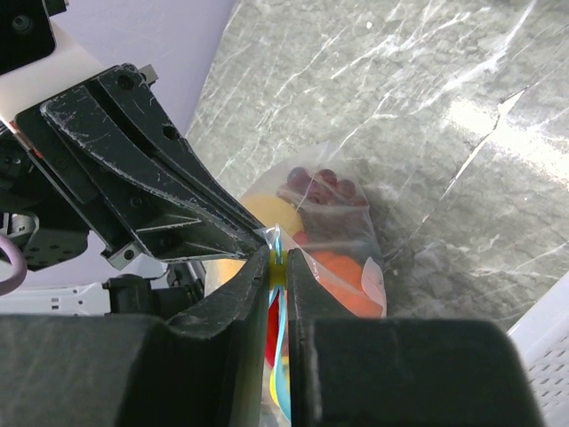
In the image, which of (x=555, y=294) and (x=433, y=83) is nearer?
(x=555, y=294)

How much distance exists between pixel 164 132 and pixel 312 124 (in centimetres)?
26.3

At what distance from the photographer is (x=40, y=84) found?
0.541 ft

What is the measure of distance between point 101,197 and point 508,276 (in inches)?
10.81

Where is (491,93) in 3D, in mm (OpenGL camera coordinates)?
(156, 92, -271)

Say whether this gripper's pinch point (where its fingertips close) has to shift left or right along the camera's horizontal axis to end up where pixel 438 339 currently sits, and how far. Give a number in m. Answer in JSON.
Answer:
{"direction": "right", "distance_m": 0.019}

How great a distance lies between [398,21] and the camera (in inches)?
13.39

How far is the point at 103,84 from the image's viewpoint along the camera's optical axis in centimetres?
16.6

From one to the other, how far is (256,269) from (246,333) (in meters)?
0.034

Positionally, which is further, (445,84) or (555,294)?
(445,84)

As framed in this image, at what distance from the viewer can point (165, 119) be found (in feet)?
0.594

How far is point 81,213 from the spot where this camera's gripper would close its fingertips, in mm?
118

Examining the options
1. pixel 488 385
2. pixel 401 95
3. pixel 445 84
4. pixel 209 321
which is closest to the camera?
pixel 488 385

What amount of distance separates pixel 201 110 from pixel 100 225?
19.76 inches

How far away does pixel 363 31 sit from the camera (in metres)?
0.373

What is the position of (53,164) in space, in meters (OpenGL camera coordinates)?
(-0.113, 0.023, -0.164)

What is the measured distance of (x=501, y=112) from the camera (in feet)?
0.864

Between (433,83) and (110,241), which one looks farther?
(433,83)

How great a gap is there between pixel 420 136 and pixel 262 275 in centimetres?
25.2

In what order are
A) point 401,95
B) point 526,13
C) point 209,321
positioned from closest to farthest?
point 209,321
point 526,13
point 401,95

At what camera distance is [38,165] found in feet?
0.564

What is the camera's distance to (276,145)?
0.471 metres

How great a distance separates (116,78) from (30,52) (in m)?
0.040

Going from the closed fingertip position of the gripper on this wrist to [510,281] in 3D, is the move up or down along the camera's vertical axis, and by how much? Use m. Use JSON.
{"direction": "down", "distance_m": 0.032}

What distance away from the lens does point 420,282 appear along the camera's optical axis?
0.303m

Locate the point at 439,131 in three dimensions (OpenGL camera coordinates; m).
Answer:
(0.128, 0.069, -0.300)

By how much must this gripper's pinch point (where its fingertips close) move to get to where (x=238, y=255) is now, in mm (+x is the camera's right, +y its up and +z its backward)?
(-21, -3, -25)
